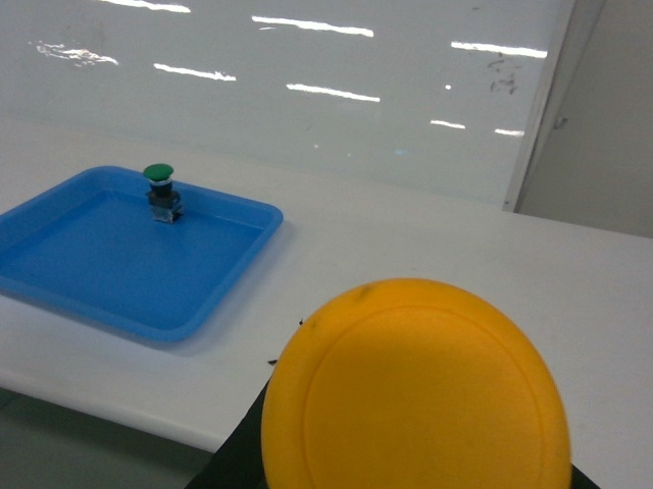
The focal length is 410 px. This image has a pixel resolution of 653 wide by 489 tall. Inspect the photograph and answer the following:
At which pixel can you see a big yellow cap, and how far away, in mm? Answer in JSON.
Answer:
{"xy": [413, 391], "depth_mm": 70}

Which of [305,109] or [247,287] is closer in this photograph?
[247,287]

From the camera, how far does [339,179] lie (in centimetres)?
71.3

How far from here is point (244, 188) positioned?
0.662m

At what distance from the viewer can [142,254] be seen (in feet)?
1.692

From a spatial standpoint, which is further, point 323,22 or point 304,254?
point 323,22

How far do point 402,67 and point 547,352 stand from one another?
474 millimetres

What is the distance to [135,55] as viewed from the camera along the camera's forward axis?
75.2 cm

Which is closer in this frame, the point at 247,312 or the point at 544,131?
the point at 247,312

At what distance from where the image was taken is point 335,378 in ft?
0.237

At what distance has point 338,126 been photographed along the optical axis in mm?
705

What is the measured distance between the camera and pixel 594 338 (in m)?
0.478

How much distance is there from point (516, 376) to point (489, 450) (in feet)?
0.043

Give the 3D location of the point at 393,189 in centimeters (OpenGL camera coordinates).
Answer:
(10.2, 11.2, -69.7)

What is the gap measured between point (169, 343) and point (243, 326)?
0.245ft

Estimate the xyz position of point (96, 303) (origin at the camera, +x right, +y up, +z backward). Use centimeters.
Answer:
(-25.9, -5.2, -44.7)

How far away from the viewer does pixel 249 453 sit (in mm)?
75

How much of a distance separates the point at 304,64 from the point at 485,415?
0.710 m
